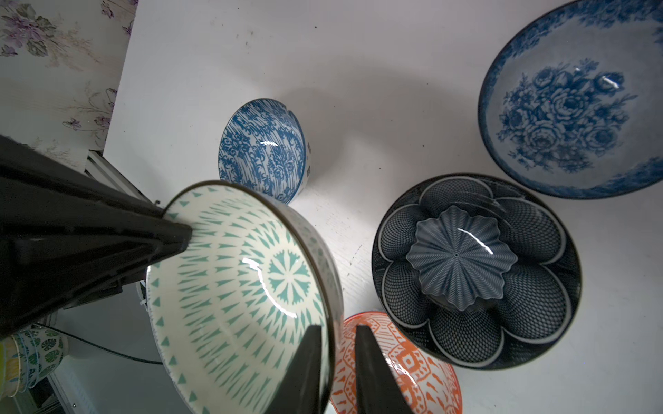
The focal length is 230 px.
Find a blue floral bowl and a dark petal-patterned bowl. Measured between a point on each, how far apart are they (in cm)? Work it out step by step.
Blue floral bowl: pixel (572, 97), depth ≈ 18.1 cm
Dark petal-patterned bowl: pixel (477, 265), depth ≈ 17.5 cm
Difference across the image ≈ 14.3 cm
Depth difference = 18.1 − 17.5 = 0.6 cm
Total distance = √(difference across the image² + depth difference²) = √(14.3² + 0.6²) = 14.3 cm
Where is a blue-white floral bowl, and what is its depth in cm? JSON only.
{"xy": [263, 148], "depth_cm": 29.6}
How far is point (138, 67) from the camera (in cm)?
42.7
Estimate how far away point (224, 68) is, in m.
0.34
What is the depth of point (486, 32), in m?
0.21
